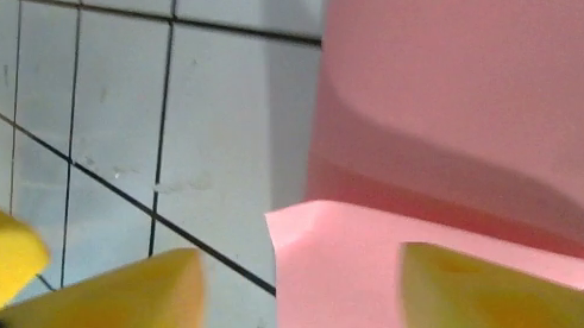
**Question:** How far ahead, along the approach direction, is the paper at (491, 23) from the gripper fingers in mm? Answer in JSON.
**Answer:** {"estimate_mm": 58}

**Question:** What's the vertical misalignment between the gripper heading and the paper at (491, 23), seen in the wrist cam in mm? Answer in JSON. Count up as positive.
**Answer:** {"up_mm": 33}

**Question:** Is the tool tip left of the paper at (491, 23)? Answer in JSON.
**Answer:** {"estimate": true}

